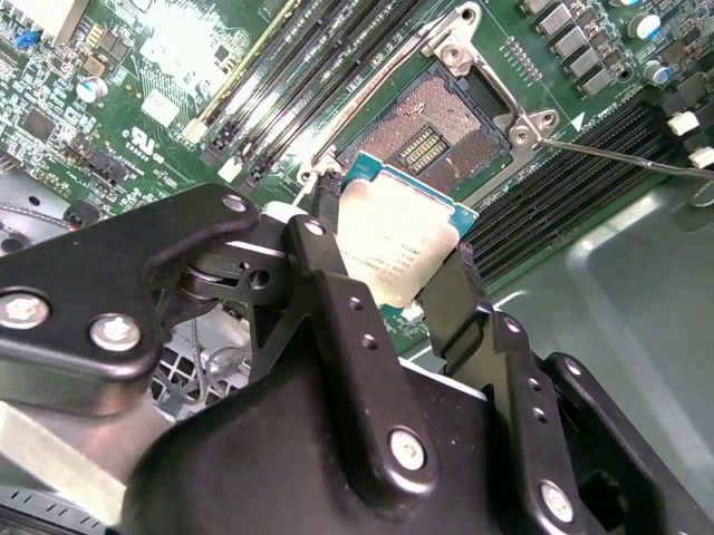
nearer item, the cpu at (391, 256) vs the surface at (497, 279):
The cpu at (391, 256)
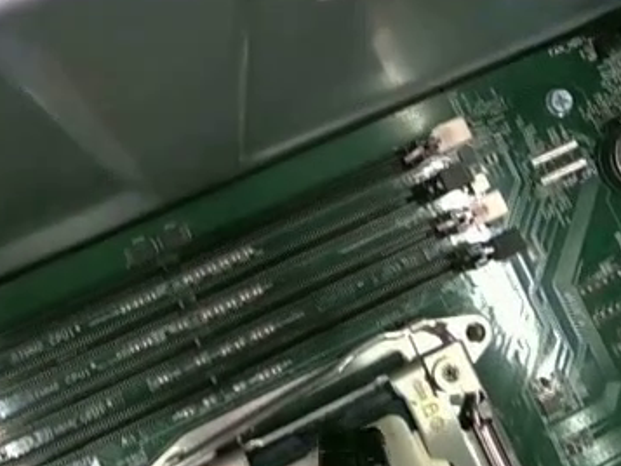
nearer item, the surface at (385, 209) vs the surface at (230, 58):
The surface at (230, 58)
